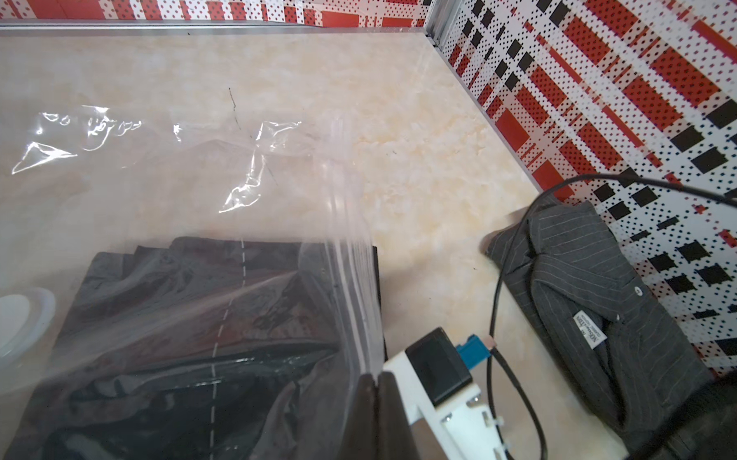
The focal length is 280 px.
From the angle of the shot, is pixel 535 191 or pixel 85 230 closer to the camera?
pixel 85 230

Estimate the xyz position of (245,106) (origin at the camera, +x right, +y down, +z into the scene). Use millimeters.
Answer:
(-147, -139, 337)

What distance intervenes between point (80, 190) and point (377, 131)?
0.308 metres

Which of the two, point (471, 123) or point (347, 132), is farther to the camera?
point (471, 123)

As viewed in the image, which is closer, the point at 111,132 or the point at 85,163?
the point at 85,163

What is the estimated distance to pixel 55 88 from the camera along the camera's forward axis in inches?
11.31

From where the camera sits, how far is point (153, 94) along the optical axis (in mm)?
313

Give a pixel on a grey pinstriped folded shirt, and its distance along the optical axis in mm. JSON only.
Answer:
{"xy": [596, 295], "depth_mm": 308}

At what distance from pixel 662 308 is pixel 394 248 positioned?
37.4 centimetres

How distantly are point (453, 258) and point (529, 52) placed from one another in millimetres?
357

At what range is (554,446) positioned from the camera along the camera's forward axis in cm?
25.1

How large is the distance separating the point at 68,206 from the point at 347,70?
0.350 meters

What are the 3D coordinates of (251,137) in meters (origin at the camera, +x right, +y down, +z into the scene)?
(-0.133, -0.099, 0.319)

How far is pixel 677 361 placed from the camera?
30.8 centimetres

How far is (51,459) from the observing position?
15.1 centimetres

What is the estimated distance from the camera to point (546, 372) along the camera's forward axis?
0.920 ft

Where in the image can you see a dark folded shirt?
(190, 295)

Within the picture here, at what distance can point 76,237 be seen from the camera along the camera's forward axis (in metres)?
0.232

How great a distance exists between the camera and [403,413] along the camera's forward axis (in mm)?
73
